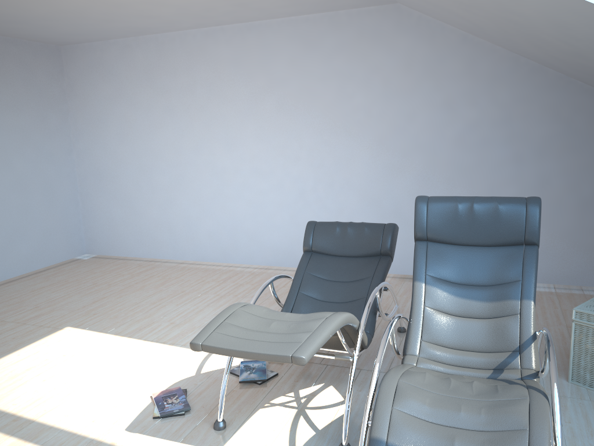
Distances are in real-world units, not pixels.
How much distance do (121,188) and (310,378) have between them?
179 inches

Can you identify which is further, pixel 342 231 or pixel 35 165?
pixel 35 165

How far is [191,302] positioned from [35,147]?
10.5 feet

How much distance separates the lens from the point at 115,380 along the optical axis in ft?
12.0

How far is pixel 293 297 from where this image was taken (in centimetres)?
378

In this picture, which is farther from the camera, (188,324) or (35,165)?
(35,165)

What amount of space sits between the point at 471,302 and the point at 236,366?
5.82 ft

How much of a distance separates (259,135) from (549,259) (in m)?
3.46

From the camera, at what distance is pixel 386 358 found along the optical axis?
3830 mm

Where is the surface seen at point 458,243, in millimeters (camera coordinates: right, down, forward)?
(997, 124, 3175)

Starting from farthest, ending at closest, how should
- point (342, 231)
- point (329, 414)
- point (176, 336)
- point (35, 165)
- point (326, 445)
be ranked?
point (35, 165)
point (176, 336)
point (342, 231)
point (329, 414)
point (326, 445)

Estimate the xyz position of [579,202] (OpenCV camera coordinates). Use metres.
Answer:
(2.77, -0.20, 5.04)

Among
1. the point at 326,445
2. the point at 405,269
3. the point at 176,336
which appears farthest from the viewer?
the point at 405,269

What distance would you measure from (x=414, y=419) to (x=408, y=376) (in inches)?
11.9

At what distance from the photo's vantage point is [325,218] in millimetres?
6034

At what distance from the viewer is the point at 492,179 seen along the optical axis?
5291mm

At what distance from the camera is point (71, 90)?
7.04 metres

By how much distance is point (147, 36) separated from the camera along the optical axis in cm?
646

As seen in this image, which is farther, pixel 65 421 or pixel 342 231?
pixel 342 231

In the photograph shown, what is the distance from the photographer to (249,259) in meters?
6.50

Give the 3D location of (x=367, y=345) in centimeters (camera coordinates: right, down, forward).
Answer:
(45, 79, 330)

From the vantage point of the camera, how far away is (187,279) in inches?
242

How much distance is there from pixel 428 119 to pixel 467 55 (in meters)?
0.72
